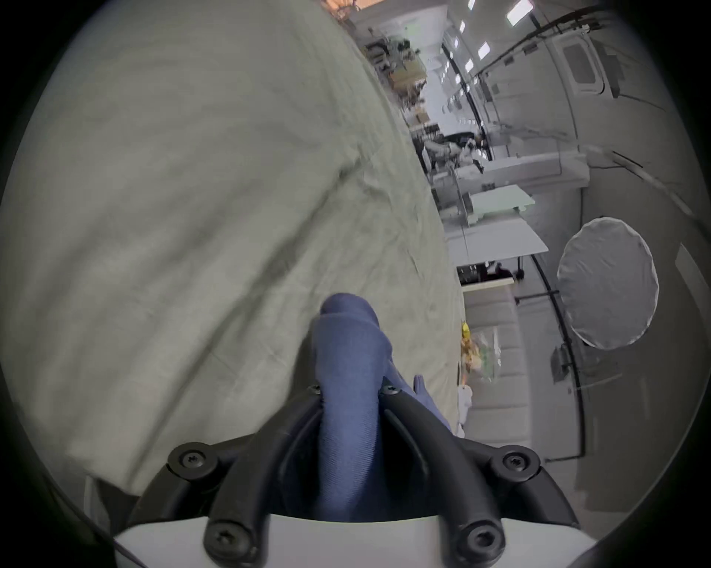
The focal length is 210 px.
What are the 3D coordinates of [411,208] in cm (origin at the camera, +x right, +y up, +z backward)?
(13.4, 18.6, -47.8)

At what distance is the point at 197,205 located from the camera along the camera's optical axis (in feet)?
0.29

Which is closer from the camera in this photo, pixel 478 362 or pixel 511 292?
pixel 478 362

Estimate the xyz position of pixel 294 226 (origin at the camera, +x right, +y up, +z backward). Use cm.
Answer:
(-4.6, 4.4, -15.1)

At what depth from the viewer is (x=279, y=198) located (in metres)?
0.14

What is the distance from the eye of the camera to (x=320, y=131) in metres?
0.19

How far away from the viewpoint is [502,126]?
442.3cm

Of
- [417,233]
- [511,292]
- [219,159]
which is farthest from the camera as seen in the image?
[511,292]

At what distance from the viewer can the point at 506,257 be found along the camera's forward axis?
241.8 cm

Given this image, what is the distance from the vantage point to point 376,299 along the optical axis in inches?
9.65

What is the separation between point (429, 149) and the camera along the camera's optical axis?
3.24 meters

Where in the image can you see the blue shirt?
[347, 384]

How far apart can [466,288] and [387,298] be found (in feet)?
4.22

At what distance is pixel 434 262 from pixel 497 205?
12.909 ft

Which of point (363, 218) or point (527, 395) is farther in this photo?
point (527, 395)

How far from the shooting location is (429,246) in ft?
1.93

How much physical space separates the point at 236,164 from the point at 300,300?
104 mm

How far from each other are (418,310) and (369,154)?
0.965 feet
